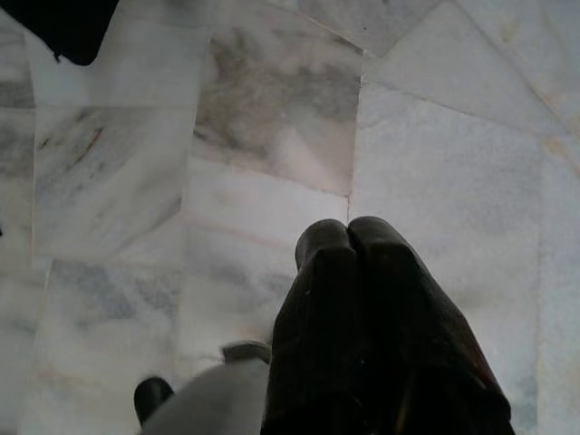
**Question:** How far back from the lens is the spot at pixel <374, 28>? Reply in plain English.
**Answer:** The camera is 27.3 inches from the spot at pixel <374, 28>.

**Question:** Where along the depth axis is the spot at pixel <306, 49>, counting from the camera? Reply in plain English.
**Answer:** The depth is 27.6 inches.

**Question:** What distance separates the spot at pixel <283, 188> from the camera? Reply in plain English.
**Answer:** Estimated at 26.1 inches.

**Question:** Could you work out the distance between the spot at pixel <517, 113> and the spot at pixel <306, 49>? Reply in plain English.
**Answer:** Around 16.1 inches.

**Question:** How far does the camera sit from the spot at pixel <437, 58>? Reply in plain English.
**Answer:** 26.7 inches or so.

